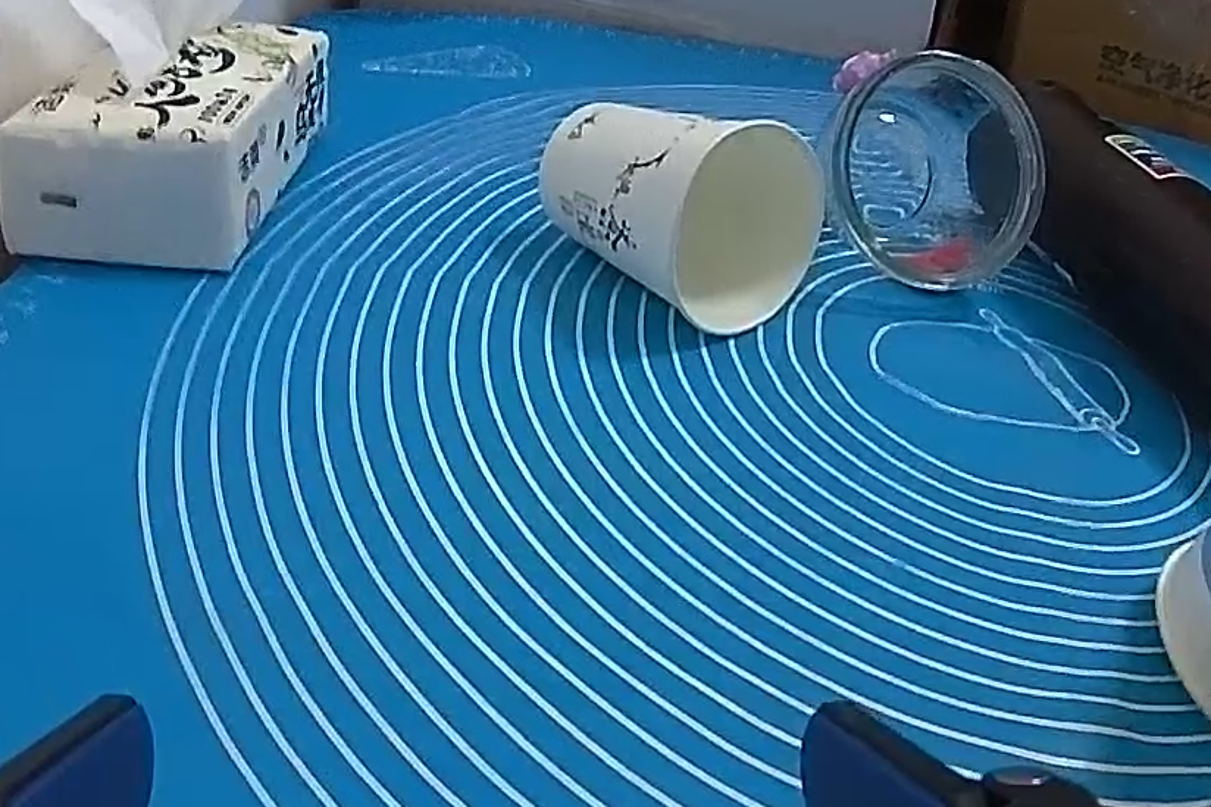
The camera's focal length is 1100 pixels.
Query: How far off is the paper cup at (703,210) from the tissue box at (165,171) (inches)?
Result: 6.9 inches.
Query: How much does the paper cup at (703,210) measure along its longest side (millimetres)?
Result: 93 millimetres.
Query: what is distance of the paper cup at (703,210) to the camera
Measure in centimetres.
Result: 32.4 centimetres.
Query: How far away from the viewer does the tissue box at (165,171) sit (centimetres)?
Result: 34.4 centimetres.
